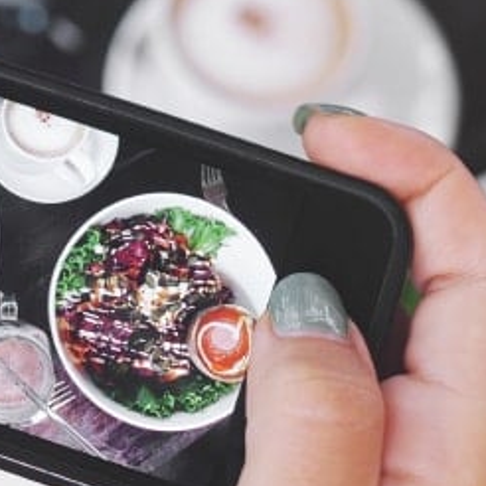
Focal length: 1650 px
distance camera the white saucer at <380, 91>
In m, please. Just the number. 0.669
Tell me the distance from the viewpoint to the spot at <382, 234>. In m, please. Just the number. 0.519
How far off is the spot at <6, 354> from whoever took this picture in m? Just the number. 0.519
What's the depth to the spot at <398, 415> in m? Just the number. 0.505
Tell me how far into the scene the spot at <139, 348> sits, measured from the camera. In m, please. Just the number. 0.526
